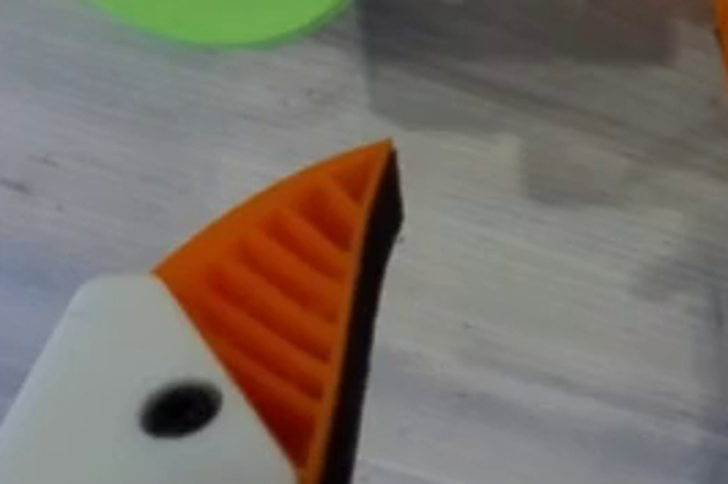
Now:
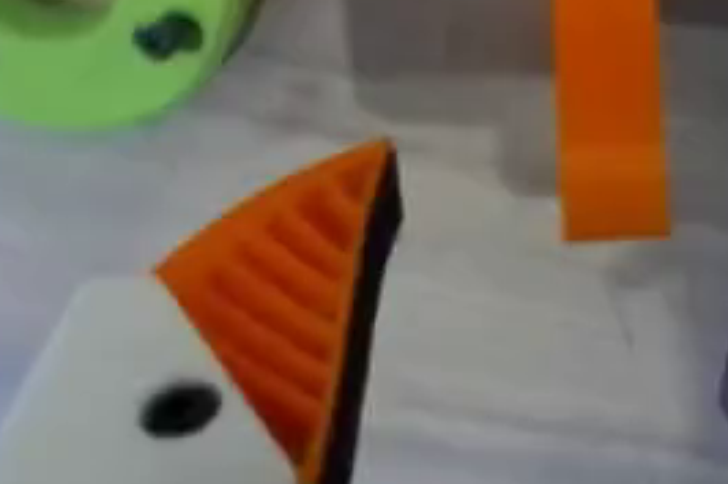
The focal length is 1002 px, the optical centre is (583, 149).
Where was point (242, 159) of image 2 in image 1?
[357, 97]
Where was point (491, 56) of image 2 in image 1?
[631, 17]
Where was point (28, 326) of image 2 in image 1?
[109, 245]
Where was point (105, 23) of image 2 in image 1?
out of view
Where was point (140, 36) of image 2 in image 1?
out of view
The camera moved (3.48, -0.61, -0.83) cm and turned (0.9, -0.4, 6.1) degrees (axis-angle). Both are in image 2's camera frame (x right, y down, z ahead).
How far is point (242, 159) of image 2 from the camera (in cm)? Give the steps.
In image 1: (357, 97)
Lens distortion: small
Corrected for the turn = (357, 97) rotated by (-0.9, 0.4, -6.1) degrees = (361, 137)
Shift in x = 361 - 242 = 119 px
Pixels from centre = 361 - 583 = -222 px
Depth = (focal length * move right - pixels from centre * move ahead) / shift = (1002 * 3.48 - (-222) * (-0.83)) / 119 = (3486.96 - 184.26) / 119 = 3302.7 / 119 = 27.8 cm
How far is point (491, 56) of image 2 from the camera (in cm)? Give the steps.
In image 1: (631, 17)
Lens distortion: small
Corrected for the turn = (631, 17) rotated by (-0.9, 0.4, -6.1) degrees = (624, 28)
Shift in x = 624 - 491 = 133 px
Pixels from centre = 624 - 583 = 41 px
Depth = (focal length * move right - pixels from centre * move ahead) / shift = (1002 * 3.48 - 41 * (-0.83)) / 133 = (3486.96 - (-34.03)) / 133 = 3520.99 / 133 = 26.5 cm
